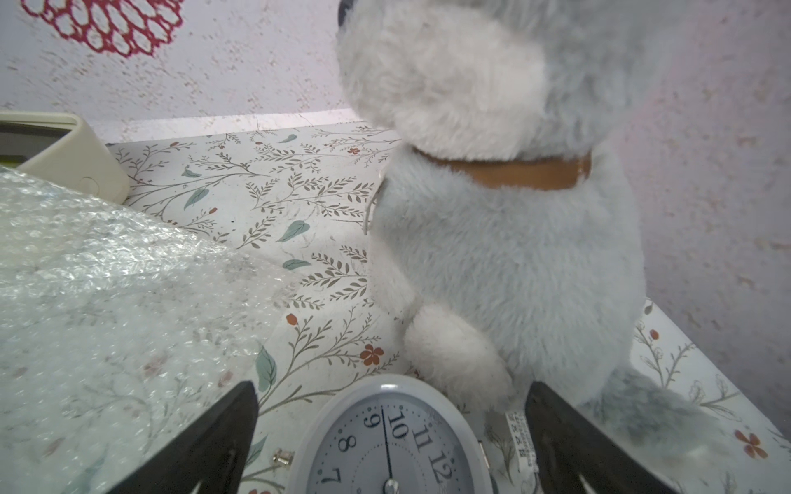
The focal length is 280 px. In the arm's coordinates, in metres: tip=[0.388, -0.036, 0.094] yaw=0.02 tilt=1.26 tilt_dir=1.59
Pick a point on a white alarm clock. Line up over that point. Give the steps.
White alarm clock: at (391, 439)
Where the gripper would land: (392, 435)
Gap right in the image ~ 0.000 m
Gap up in the image ~ -0.002 m
Image right, in the arm's axes = (cos(yaw), sin(yaw)) = (cos(0.02), sin(0.02)) = (1.000, 0.020)
Image up, in the arm's axes = (-sin(yaw), cos(yaw)) = (-0.020, 1.000)
Move = gap right * image right + gap up * image up = 0.000 * (1.000, 0.020) + (-0.002) * (-0.020, 1.000) = (0.000, -0.002) m
New position = tip + move = (0.388, -0.036) + (0.000, -0.002) = (0.388, -0.038) m
Distance to move = sqrt(0.000**2 + (-0.002)**2) = 0.002 m
Lined up already (within 0.02 m)? 0.002 < 0.02, so yes
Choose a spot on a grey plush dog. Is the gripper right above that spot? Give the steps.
Grey plush dog: at (509, 270)
Where the gripper would land: (392, 435)
Gap right in the image ~ 0.046 m
Gap up in the image ~ 0.039 m
Image right, in the arm's axes = (cos(yaw), sin(yaw)) = (cos(0.02), sin(0.02)) = (1.000, 0.020)
Image up, in the arm's axes = (-sin(yaw), cos(yaw)) = (-0.020, 1.000)
Move = gap right * image right + gap up * image up = 0.046 * (1.000, 0.020) + 0.039 * (-0.020, 1.000) = (0.045, 0.040) m
New position = tip + move = (0.388, -0.036) + (0.045, 0.040) = (0.433, 0.004) m
Distance to move = sqrt(0.045**2 + 0.040**2) = 0.060 m
Lined up (within 0.02 m)? 0.060 >= 0.02, so no
